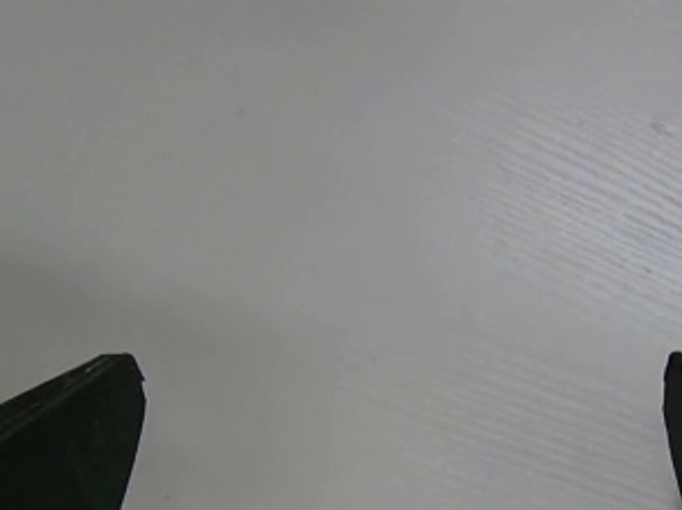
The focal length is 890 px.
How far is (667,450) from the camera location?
32.4 centimetres

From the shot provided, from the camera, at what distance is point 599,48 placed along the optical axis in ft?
1.048

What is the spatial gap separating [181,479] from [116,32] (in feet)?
0.518

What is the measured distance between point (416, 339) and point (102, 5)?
16.0 centimetres

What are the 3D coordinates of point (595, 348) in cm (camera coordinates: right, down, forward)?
(9.5, 3.5, 32.3)

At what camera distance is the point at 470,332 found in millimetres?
321

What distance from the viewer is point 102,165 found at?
0.316m

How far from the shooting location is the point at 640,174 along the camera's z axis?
1.054 feet

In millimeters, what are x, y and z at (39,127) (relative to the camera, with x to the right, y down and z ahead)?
(-102, -44, 315)

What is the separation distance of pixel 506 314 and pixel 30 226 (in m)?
0.170

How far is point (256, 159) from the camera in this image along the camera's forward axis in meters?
0.317

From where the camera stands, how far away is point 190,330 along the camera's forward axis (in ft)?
1.044

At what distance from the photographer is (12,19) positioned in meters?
0.314

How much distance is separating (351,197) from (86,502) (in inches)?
7.84

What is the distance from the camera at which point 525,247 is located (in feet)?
1.053

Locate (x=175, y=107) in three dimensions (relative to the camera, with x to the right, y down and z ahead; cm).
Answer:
(-5.7, -5.1, 31.6)

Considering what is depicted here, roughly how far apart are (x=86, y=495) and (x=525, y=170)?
22.5 cm
